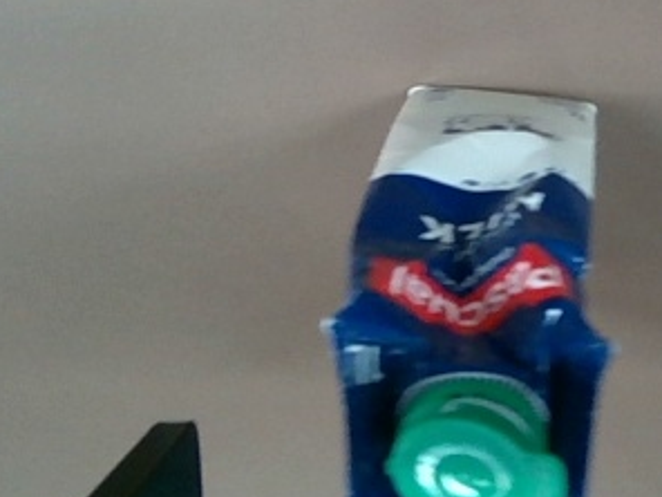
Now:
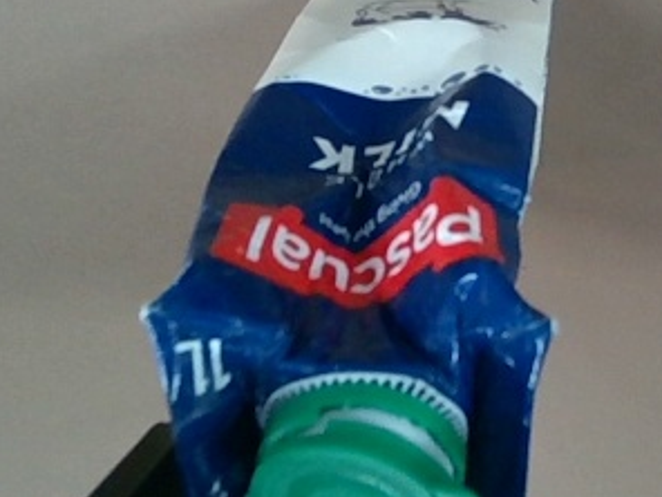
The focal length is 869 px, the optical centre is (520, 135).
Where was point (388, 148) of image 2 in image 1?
[478, 226]
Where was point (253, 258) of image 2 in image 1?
[395, 293]
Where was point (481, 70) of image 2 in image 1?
[549, 171]
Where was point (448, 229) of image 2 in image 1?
[536, 278]
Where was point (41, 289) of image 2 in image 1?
[132, 355]
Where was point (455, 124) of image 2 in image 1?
[533, 208]
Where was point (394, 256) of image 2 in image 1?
[492, 299]
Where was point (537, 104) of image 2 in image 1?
[591, 200]
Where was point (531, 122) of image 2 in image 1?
[587, 212]
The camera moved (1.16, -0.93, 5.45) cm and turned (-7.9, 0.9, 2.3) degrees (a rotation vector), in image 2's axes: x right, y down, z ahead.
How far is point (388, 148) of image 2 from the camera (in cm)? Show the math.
Match in image 1: (478, 226)
Lens distortion: small
Corrected for the turn = (478, 226) rotated by (7.9, -0.9, -2.3) degrees = (466, 108)
Parallax in x = 466 - 388 = 78 px
Pixels from centre = 466 - 520 = -54 px
Depth = (focal length × move right - pixels from centre × move ahead) / parallax = (869 × 1.16 - (-54) × 5.45) / 78 = (1008.04 - (-294.3)) / 78 = 1302.34 / 78 = 16.7 cm
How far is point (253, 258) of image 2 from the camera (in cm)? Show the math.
Match in image 1: (395, 293)
Lens distortion: small
Corrected for the turn = (395, 293) rotated by (7.9, -0.9, -2.3) degrees = (387, 177)
Parallax in x = 387 - 253 = 134 px
Pixels from centre = 387 - 520 = -133 px
Depth = (focal length × move right - pixels from centre × move ahead) / parallax = (869 × 1.16 - (-133) × 5.45) / 134 = (1008.04 - (-724.85)) / 134 = 1732.89 / 134 = 12.9 cm
